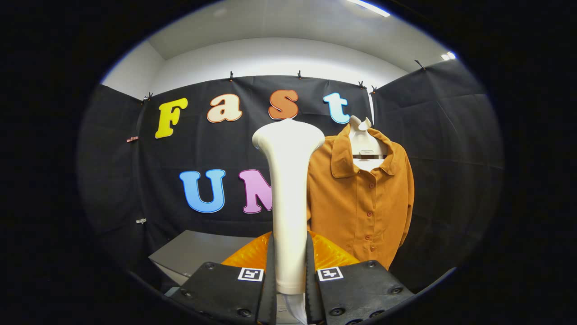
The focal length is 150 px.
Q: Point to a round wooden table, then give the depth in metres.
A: I can't answer that: there isn't a round wooden table in the photo.
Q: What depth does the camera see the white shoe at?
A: This image doesn't seem to have a white shoe in it.
